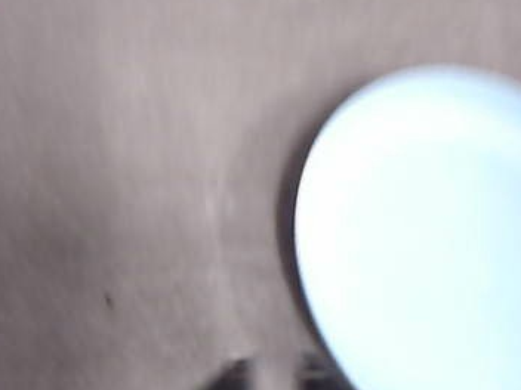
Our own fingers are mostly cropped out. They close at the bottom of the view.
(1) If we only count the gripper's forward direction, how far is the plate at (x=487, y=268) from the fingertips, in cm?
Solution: That'd be 19.3 centimeters.
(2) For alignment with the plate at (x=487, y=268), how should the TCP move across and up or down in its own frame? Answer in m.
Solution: Aligning the claw with the plate at (x=487, y=268) in the gripper's own frame takes 0.105 meters to the right and 0.058 meters down.
